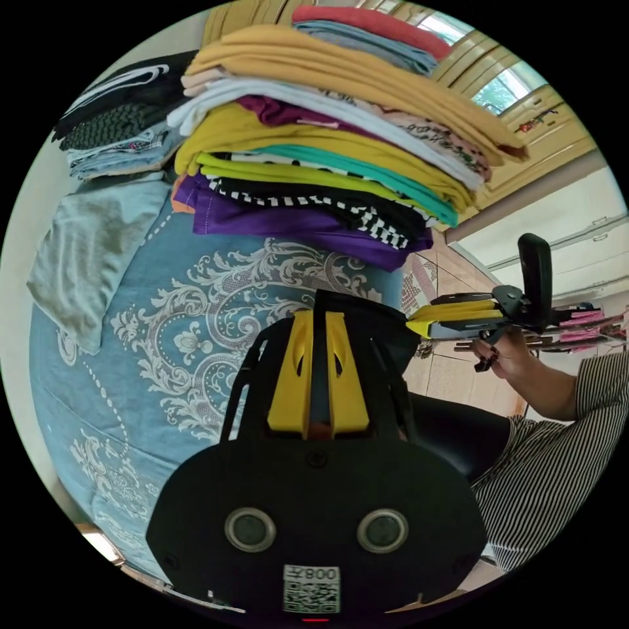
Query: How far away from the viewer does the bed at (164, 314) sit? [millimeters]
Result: 261 millimeters
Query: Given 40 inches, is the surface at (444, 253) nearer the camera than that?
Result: No
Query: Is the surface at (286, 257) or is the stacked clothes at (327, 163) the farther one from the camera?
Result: The surface at (286, 257)
